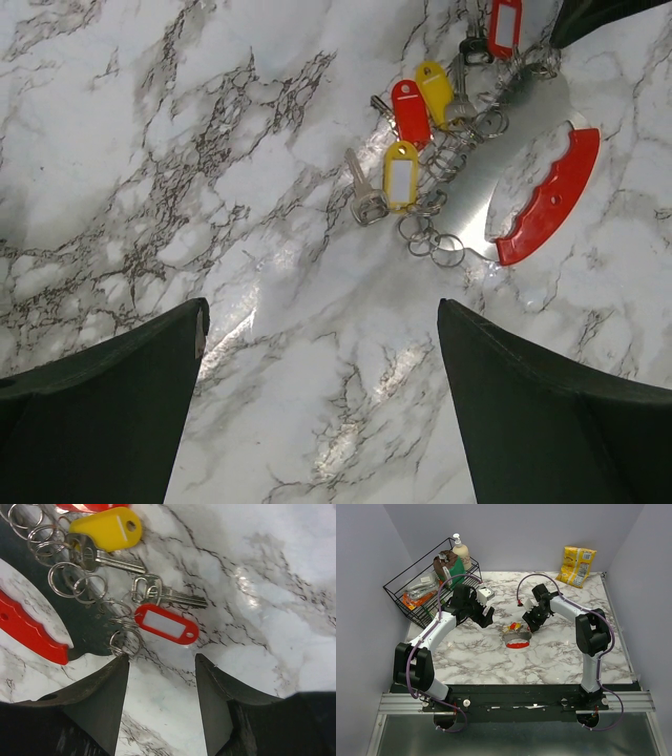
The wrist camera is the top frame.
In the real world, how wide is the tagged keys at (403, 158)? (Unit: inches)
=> ~0.9 inches
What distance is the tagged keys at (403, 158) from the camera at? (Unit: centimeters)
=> ~28.2 centimeters
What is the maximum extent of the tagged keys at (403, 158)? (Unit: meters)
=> ~0.048 meters
